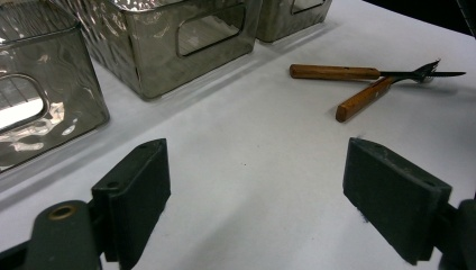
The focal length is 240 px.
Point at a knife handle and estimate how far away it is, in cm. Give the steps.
Position in the image: (301, 71)
Edges: (290, 71), (379, 74)
Size in pixels = sqrt((379 - 290)^2 + (74 - 71)^2) = 89 px
Actual size ≈ 9.9 cm
Depth = focal length * actual size / size in pixels = 240 * 9.9 / 89 = 26.7 cm
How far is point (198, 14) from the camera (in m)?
0.191
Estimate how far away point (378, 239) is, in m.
0.153
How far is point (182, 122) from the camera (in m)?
0.202
